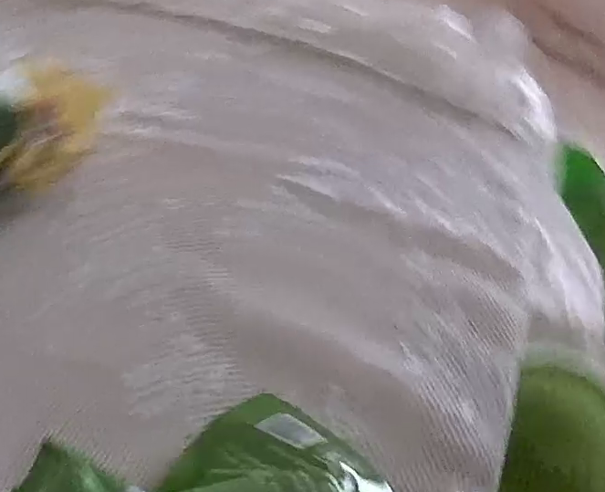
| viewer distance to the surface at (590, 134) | 1.001 m. |
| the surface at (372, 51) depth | 0.334 m. |
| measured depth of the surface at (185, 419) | 0.175 m. |
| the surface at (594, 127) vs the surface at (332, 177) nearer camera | The surface at (332, 177). |
